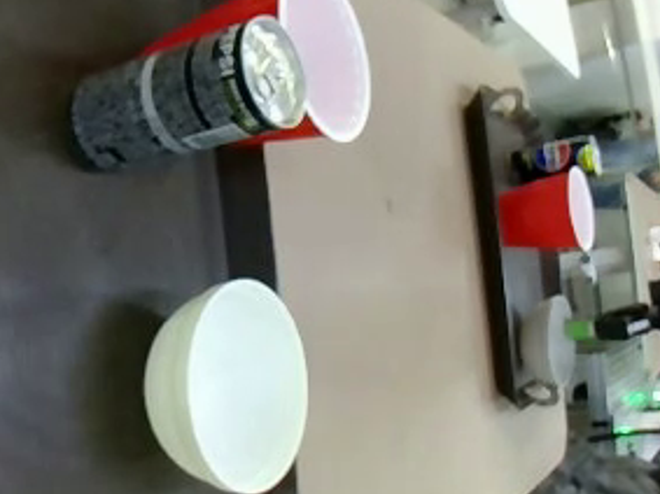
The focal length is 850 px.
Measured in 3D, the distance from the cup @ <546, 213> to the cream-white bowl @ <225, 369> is 68.6 centimetres.
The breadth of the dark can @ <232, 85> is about 5.0 centimetres.
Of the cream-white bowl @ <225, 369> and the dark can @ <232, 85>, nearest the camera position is the dark can.
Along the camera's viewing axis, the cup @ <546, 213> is 99.6 centimetres out.
